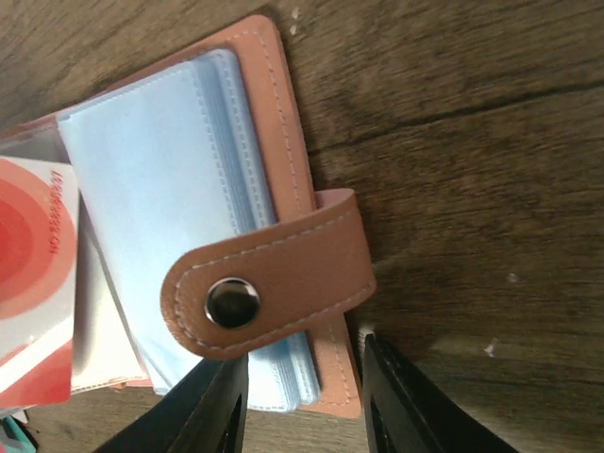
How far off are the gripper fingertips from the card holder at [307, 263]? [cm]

3.8

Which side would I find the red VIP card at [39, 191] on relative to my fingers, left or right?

left

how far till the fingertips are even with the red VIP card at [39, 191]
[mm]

35

